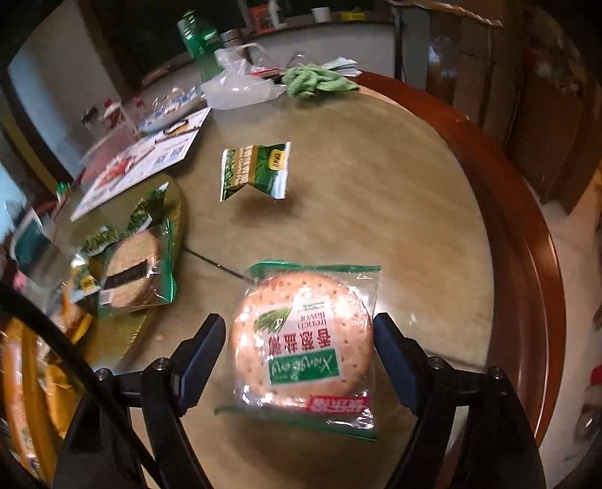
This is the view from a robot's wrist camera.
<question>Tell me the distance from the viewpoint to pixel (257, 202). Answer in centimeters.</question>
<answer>22.0</answer>
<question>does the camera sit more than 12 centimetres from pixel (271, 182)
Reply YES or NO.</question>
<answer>YES</answer>
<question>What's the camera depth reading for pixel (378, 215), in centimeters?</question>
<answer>18.4</answer>
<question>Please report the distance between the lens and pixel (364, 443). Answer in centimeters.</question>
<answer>10.2</answer>
